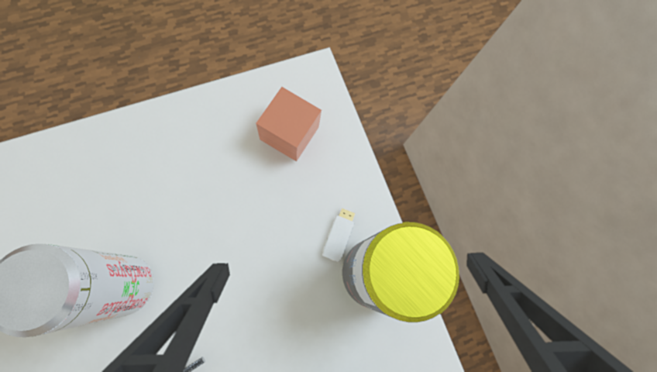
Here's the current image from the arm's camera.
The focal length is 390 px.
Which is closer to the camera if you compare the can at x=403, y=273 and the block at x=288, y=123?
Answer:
The can
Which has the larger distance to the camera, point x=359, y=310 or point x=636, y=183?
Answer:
Point x=636, y=183
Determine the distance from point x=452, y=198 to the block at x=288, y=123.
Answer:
24.8 inches
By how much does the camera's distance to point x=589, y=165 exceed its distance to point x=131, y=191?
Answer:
4.9 inches
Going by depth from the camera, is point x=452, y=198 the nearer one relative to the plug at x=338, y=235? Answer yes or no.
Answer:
No
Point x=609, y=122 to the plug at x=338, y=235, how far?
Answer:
13.6 inches
